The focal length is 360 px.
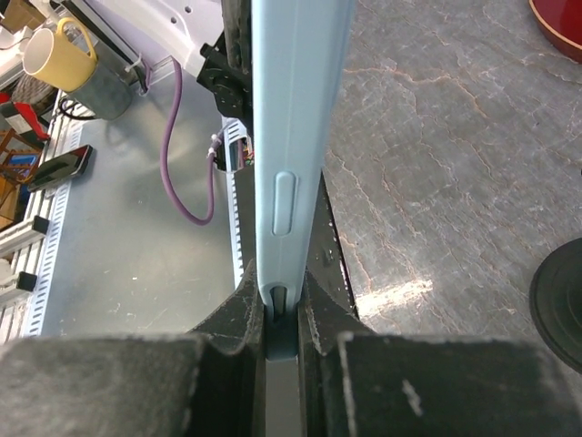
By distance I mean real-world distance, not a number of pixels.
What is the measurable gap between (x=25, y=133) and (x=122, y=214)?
404 millimetres

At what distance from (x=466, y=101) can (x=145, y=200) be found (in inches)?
17.92

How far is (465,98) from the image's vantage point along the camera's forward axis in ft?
1.267

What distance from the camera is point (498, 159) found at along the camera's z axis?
34.2cm

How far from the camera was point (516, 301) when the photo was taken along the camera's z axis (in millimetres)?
288

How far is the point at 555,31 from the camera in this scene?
34.4 cm

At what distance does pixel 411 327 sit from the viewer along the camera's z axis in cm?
31.4

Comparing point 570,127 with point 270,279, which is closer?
point 270,279

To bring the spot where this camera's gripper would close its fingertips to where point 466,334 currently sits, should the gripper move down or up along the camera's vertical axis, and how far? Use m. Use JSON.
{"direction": "down", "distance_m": 0.075}

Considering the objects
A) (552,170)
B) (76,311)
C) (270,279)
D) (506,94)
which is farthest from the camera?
(76,311)

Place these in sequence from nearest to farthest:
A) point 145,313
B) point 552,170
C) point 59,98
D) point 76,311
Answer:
1. point 552,170
2. point 145,313
3. point 76,311
4. point 59,98

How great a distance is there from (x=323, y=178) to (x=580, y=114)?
25.5cm

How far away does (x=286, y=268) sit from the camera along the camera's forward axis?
8.8 cm

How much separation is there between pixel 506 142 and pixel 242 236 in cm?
30.1

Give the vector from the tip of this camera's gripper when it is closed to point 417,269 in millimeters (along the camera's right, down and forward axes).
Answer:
(122, 27, 184)

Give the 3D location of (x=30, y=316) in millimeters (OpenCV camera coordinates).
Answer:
(-405, 151, 550)

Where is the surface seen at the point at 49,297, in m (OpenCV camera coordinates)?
(-0.374, 0.121, 0.548)

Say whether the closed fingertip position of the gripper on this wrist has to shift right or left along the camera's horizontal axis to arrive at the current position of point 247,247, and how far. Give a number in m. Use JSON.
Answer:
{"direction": "left", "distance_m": 0.048}

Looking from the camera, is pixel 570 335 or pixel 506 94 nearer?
pixel 570 335

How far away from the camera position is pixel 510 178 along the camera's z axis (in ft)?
1.083

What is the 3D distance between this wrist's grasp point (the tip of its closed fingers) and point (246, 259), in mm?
274

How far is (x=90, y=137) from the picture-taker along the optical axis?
2.321 feet

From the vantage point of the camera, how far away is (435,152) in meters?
0.375

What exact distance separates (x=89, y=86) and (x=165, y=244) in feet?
1.140

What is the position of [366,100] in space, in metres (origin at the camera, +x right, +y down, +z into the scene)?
(0.096, -0.149, 0.445)

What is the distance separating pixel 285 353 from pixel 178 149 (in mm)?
508

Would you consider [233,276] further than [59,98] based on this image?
No
